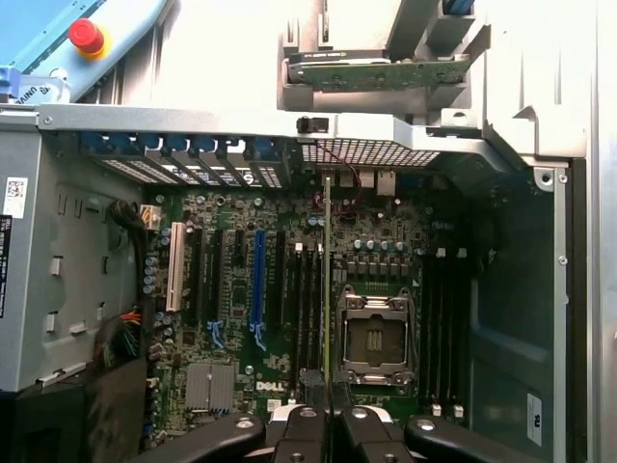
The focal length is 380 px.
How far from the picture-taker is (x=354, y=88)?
1.230 ft

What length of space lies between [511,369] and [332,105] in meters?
0.30

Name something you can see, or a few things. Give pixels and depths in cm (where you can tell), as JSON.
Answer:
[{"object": "socket", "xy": [377, 334], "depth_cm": 36.8}, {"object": "ram", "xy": [327, 280]}]

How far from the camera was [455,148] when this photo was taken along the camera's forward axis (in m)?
0.25

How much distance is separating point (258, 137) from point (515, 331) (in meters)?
0.24

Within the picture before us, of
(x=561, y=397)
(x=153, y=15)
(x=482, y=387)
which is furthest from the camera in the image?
(x=153, y=15)

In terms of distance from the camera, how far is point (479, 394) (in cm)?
34.1

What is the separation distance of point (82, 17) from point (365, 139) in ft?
1.14

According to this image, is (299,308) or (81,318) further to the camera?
(299,308)

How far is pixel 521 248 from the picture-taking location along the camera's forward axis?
282 mm

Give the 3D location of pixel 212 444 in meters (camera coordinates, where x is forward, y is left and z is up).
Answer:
(0.079, 0.020, -0.044)

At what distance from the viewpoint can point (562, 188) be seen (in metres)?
0.23

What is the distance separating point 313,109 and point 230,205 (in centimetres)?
13.6

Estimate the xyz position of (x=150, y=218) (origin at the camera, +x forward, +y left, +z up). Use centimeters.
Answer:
(36.0, 14.9, 1.7)

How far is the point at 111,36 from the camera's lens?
14.88 inches

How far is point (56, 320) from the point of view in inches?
10.30

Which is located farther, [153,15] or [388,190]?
[153,15]

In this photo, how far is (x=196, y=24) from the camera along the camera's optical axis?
0.42 meters
